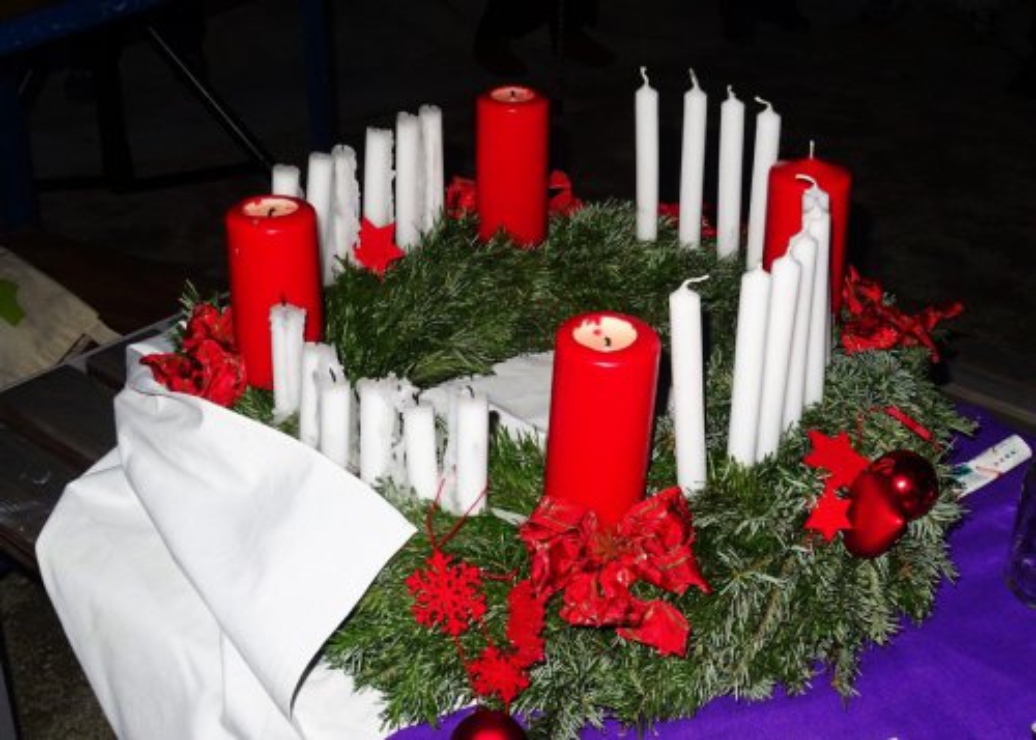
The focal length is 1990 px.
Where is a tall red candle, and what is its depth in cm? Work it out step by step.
Position in the image: (601, 413)
Edge pixels: (599, 519), (610, 314)
Apparent size = sqrt((610 - 599)^2 + (519 - 314)^2) = 205 px
True size ≈ 14.3 cm
Depth = focal length * true size / apparent size = 1990 * 14.3 / 205 = 138.8 cm
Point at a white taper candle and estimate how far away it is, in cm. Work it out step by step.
Position in the image: (778, 353)
Edge pixels: (765, 457), (788, 255)
Apparent size = sqrt((788 - 765)^2 + (457 - 255)^2) = 203 px
True size ≈ 14.4 cm
Depth = focal length * true size / apparent size = 1990 * 14.4 / 203 = 141.2 cm
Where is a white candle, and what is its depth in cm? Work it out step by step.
Position in the image: (819, 293)
Edge pixels: (815, 183), (817, 403)
Apparent size = sqrt((817 - 815)^2 + (403 - 183)^2) = 220 px
True size ≈ 16.3 cm
Depth = focal length * true size / apparent size = 1990 * 16.3 / 220 = 147.4 cm
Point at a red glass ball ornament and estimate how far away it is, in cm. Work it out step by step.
Position in the image: (873, 517)
Edge pixels: (871, 556), (875, 473)
Apparent size = sqrt((875 - 871)^2 + (556 - 473)^2) = 83 px
True size ≈ 6.0 cm
Depth = focal length * true size / apparent size = 1990 * 6.0 / 83 = 143.9 cm
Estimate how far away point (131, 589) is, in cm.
155.7
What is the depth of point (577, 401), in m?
1.38
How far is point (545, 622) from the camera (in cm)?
140.3
